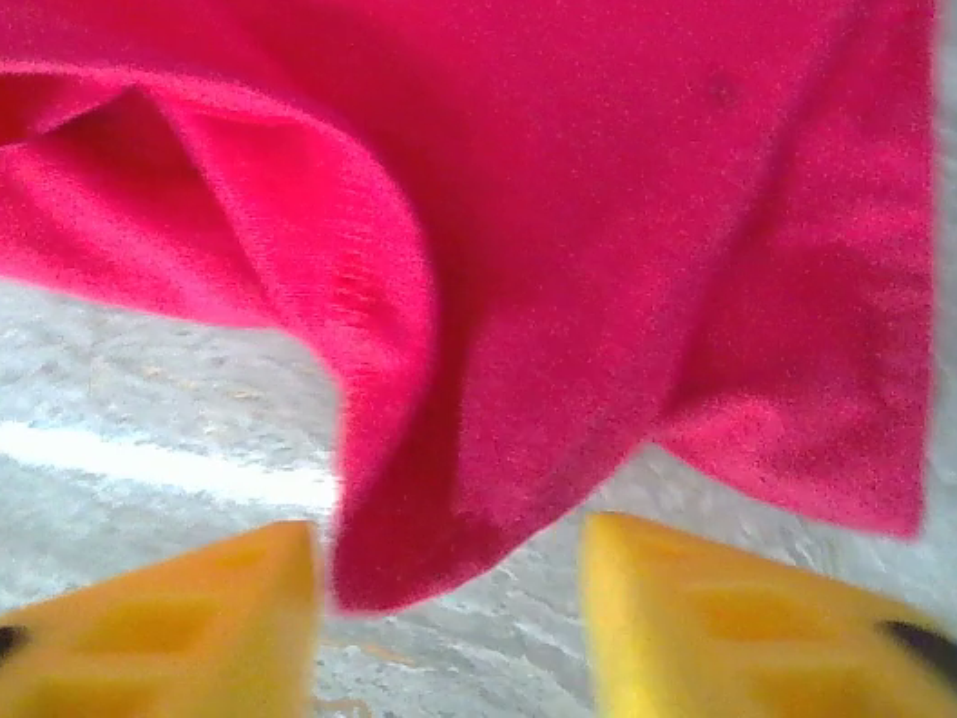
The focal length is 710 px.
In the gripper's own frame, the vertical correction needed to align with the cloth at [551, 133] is 43 millimetres up.
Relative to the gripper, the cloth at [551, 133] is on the right.
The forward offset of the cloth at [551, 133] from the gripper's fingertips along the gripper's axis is 52 millimetres.
